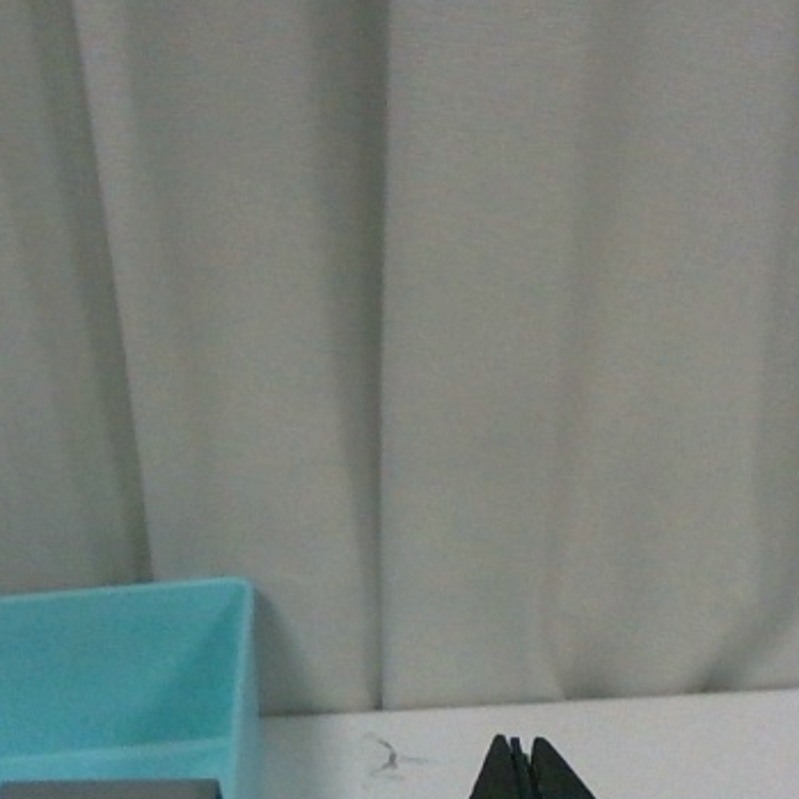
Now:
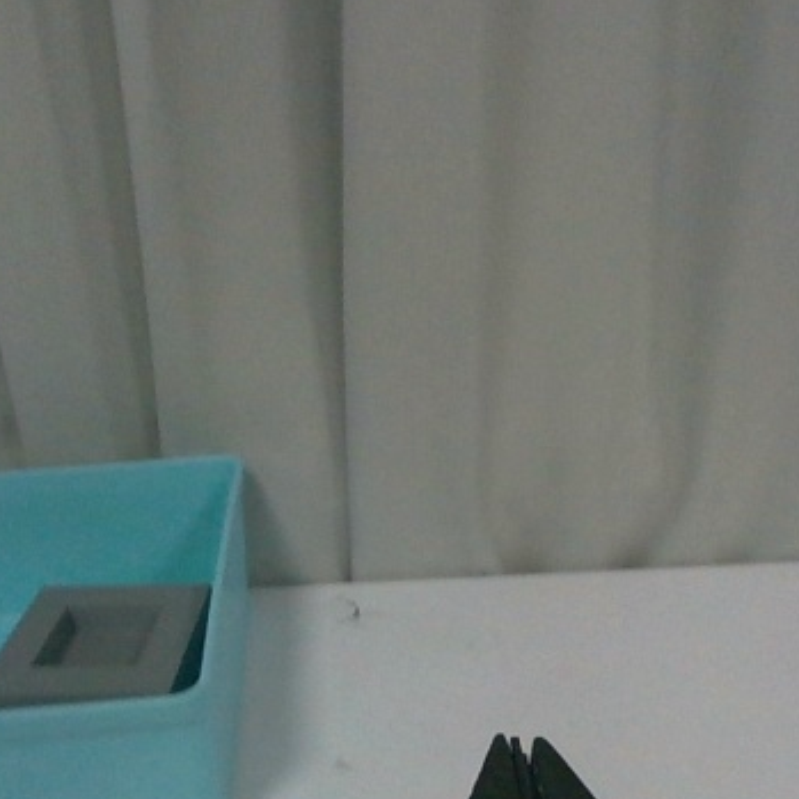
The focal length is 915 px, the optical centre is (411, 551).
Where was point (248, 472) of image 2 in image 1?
[259, 593]
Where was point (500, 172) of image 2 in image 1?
[591, 241]
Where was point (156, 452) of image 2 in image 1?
[145, 569]
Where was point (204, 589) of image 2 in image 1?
[211, 788]
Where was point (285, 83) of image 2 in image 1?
[312, 126]
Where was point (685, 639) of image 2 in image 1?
out of view
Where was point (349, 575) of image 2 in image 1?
[379, 703]
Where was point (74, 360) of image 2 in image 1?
[39, 469]
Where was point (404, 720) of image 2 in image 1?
out of view
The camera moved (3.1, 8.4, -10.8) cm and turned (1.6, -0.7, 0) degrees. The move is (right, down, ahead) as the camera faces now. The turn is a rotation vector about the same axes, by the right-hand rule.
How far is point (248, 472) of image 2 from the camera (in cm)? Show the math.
Match in image 1: (259, 593)
Lens distortion: small
With the camera's turn undone = (259, 593) rotated by (-1.6, 0.7, 0) degrees = (270, 619)
Shift in y = 619 − 472 = 147 px
Pixels from centre = 619 − 551 = 68 px
Depth = (focal length × move down − pixels from centre × move ahead) / shift = (915 × 8.4 − 68 × (-10.8)) / 147 = (7686 − (-734.4)) / 147 = 8420.4 / 147 = 57.3 cm
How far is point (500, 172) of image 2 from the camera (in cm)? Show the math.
Match in image 1: (591, 241)
Lens distortion: small
With the camera's turn undone = (591, 241) rotated by (-1.6, 0.7, 0) degrees = (601, 269)
Shift in x = 601 − 500 = 101 px
Pixels from centre = 601 − 411 = 190 px
Depth = (focal length × move right − pixels from centre × move ahead) / shift = (915 × 3.1 − 190 × (-10.8)) / 101 = (2836.5 − (-2052)) / 101 = 4888.5 / 101 = 48.4 cm
